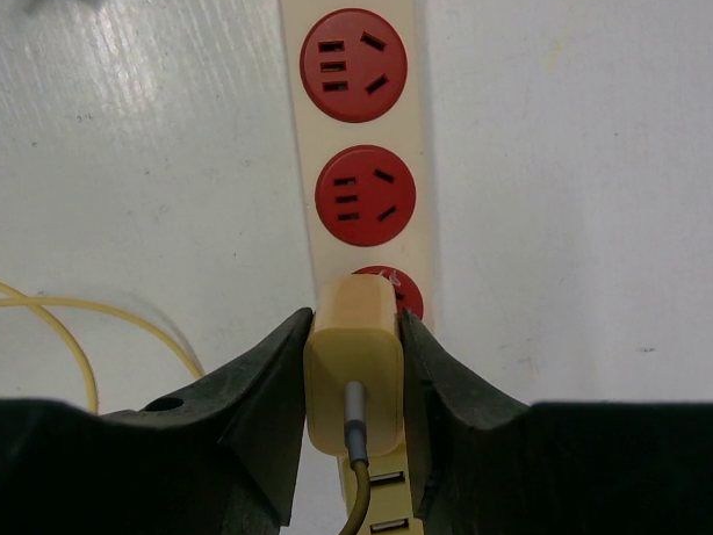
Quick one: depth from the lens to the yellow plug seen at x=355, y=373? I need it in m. 0.123 meters
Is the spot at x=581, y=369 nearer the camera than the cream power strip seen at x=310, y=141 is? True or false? False
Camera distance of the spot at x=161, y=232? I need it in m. 0.188 meters
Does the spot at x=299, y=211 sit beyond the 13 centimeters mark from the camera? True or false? True
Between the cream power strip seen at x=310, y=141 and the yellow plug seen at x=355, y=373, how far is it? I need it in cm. 8.2 centimeters
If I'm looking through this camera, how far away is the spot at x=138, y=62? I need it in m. 0.172 meters
